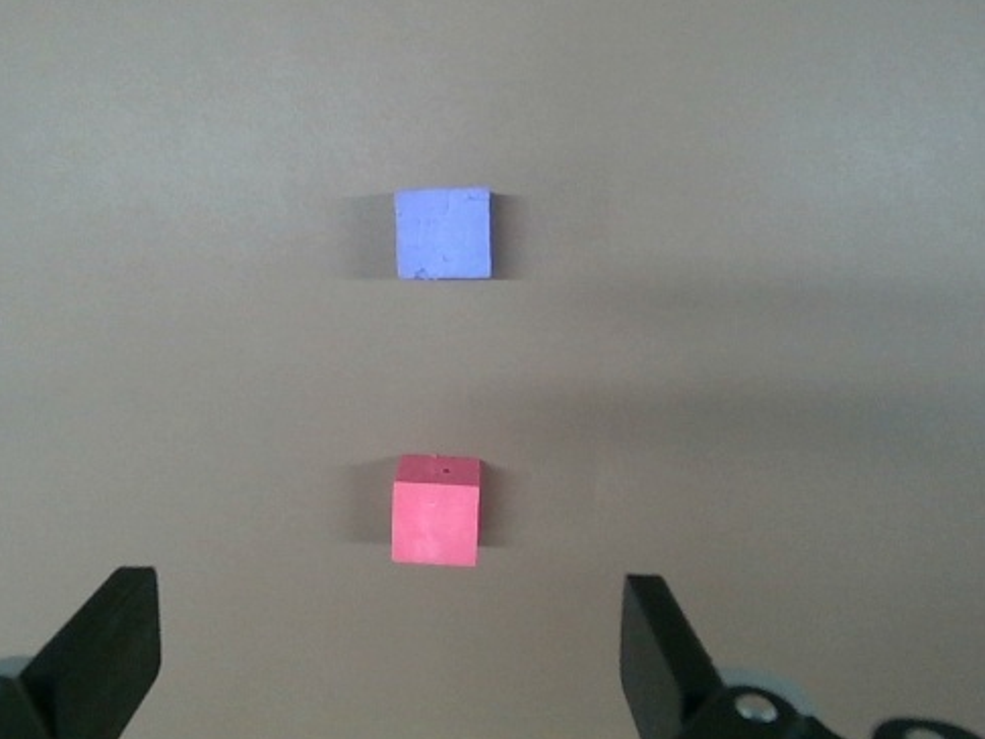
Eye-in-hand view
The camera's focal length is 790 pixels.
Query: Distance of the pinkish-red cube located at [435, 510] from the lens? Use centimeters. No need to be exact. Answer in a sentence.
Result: The pinkish-red cube located at [435, 510] appears at a camera distance of 55 cm.
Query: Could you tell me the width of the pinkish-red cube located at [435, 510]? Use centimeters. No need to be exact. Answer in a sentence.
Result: A gripper closing on the pinkish-red cube located at [435, 510] needs an opening of about 6 cm.
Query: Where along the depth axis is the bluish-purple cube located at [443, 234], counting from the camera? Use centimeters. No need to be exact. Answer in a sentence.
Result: From the viewpoint of this photo, the bluish-purple cube located at [443, 234] is 52 cm away.
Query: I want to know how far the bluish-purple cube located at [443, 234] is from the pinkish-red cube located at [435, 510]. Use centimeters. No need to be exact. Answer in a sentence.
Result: distance from the bluish-purple cube located at [443, 234] to the pinkish-red cube located at [435, 510] is roughly 19 cm
